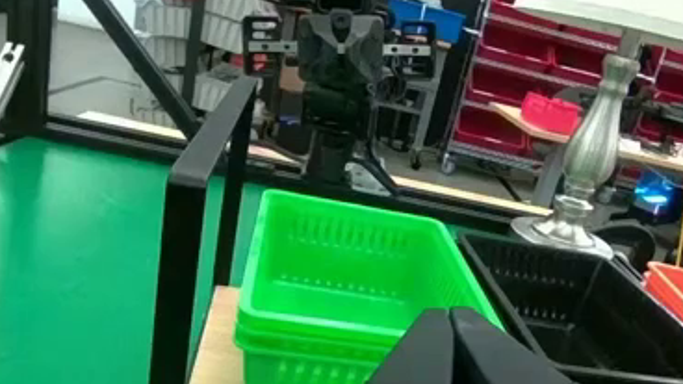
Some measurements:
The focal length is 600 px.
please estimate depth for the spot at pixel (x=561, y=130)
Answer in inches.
101.1 in

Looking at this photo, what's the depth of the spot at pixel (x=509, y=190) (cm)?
453.3 cm

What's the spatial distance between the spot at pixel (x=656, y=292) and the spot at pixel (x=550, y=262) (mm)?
68 mm

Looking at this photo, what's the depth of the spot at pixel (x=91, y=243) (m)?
0.510 m

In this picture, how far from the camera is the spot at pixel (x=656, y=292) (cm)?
36.5 cm

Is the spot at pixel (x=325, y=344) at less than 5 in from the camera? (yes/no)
no

